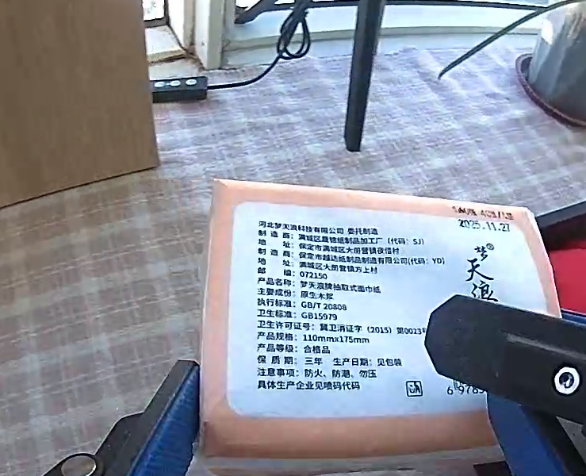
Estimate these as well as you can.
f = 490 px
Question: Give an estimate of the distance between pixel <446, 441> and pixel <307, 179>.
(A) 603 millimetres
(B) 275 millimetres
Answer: B

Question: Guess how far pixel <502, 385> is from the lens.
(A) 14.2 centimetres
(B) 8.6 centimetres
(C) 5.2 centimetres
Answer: B

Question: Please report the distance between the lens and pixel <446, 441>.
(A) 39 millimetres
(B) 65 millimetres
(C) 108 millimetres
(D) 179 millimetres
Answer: C

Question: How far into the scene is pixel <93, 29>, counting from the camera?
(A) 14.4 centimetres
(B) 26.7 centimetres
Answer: B

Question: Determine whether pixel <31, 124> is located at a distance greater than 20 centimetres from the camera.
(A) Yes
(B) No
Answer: A

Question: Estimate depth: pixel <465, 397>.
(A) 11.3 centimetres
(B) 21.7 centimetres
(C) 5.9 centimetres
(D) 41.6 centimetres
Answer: A

